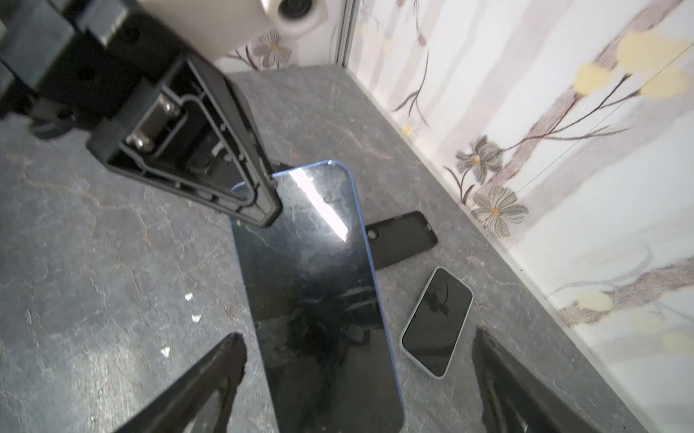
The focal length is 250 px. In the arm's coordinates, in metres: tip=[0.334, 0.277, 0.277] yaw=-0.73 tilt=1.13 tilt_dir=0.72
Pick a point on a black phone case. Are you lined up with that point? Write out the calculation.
Black phone case: at (401, 238)
Going straight down, the gripper lands at: (334, 362)
Gap right in the picture ≈ 0.153 m
Gap up in the picture ≈ 0.209 m
Picture right, in the arm's axes = (cos(yaw), sin(yaw)) = (cos(-0.73), sin(-0.73)) = (0.745, -0.667)
Picture up, in the arm's axes = (-sin(yaw), cos(yaw)) = (0.667, 0.745)
Move = gap right · picture right + gap up · picture up = 0.153 · (0.745, -0.667) + 0.209 · (0.667, 0.745) = (0.253, 0.054) m
Target = tip + move = (0.334, 0.277) + (0.253, 0.054) = (0.587, 0.331) m
Length of the move = √(0.253² + 0.054²) = 0.259 m
Lined up (within 0.02 m)? 0.259 ≥ 0.02, so no
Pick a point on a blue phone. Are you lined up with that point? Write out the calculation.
Blue phone: at (312, 270)
Going straight down, the gripper lands at: (334, 362)
Gap right in the picture ≈ -0.017 m
Gap up in the picture ≈ 0.037 m
Picture right, in the arm's axes = (cos(yaw), sin(yaw)) = (cos(-0.73), sin(-0.73)) = (0.745, -0.667)
Picture up, in the arm's axes = (-sin(yaw), cos(yaw)) = (0.667, 0.745)
Move = gap right · picture right + gap up · picture up = -0.017 · (0.745, -0.667) + 0.037 · (0.667, 0.745) = (0.012, 0.039) m
Target = tip + move = (0.334, 0.277) + (0.012, 0.039) = (0.346, 0.316) m
Length of the move = √(0.012² + 0.039²) = 0.041 m
Lined up (within 0.02 m)? 0.041 ≥ 0.02, so no
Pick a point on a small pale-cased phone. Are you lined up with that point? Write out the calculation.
Small pale-cased phone: at (437, 322)
Going straight down, the gripper lands at: (334, 362)
Gap right in the picture ≈ 0.191 m
Gap up in the picture ≈ 0.076 m
Picture right, in the arm's axes = (cos(yaw), sin(yaw)) = (cos(-0.73), sin(-0.73)) = (0.745, -0.667)
Picture up, in the arm's axes = (-sin(yaw), cos(yaw)) = (0.667, 0.745)
Move = gap right · picture right + gap up · picture up = 0.191 · (0.745, -0.667) + 0.076 · (0.667, 0.745) = (0.193, -0.071) m
Target = tip + move = (0.334, 0.277) + (0.193, -0.071) = (0.527, 0.206) m
Length of the move = √(0.193² + (-0.071)²) = 0.206 m
Lined up (within 0.02 m)? 0.206 ≥ 0.02, so no
